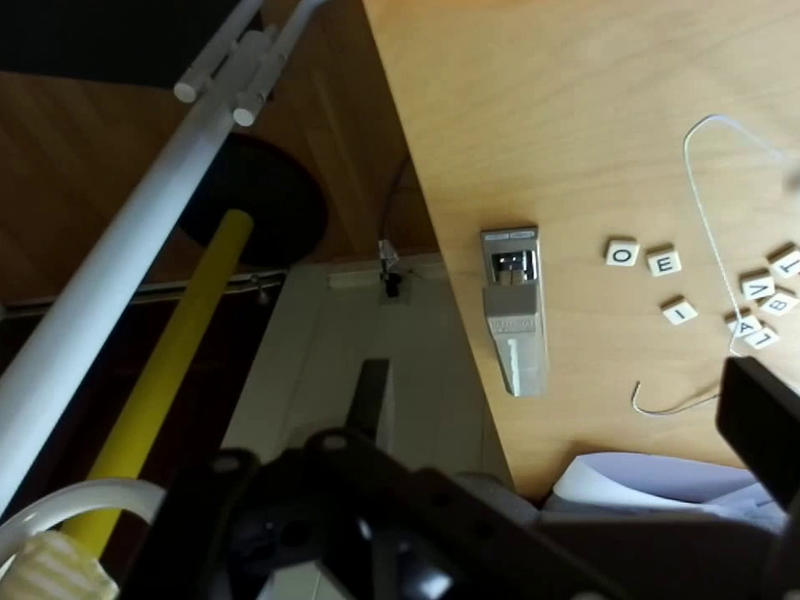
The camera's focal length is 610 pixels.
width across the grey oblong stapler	0.036 m
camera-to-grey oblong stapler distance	0.382 m
